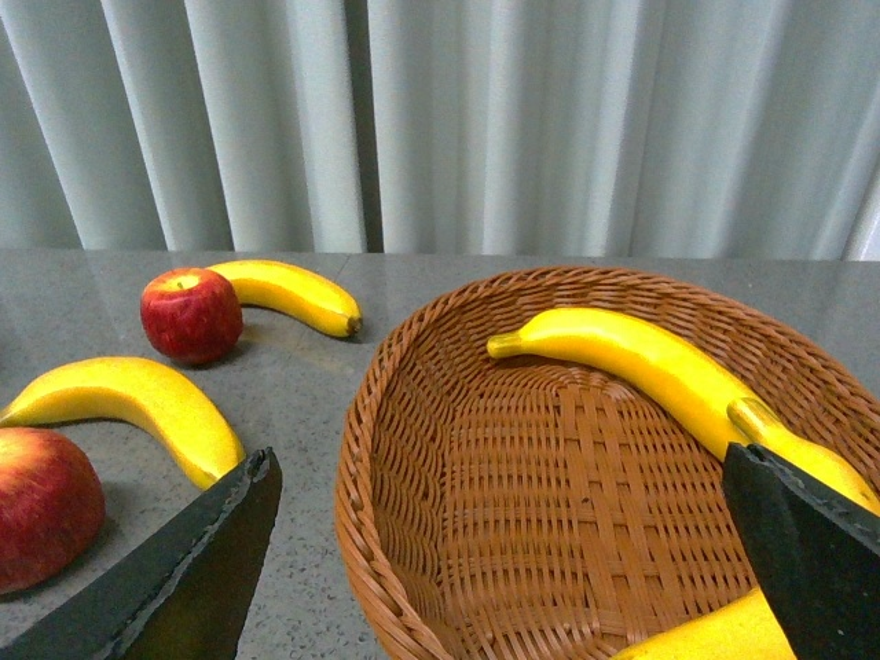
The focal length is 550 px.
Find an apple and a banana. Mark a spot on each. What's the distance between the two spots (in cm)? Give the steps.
Apple: pixel (52, 512), depth ≈ 24.1 cm
Banana: pixel (142, 392), depth ≈ 32.8 cm
Difference in the image plane ≈ 4.5 cm
Depth difference = 32.8 - 24.1 = 8.7 cm
Straight-line distance = √(difference in the image plane² + depth difference²) = √(4.5² + 8.7²) = 9.8 cm
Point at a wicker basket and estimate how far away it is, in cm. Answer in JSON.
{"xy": [530, 512], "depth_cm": 27.5}
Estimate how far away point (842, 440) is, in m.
0.268
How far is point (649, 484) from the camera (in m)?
0.290
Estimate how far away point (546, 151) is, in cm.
58.4
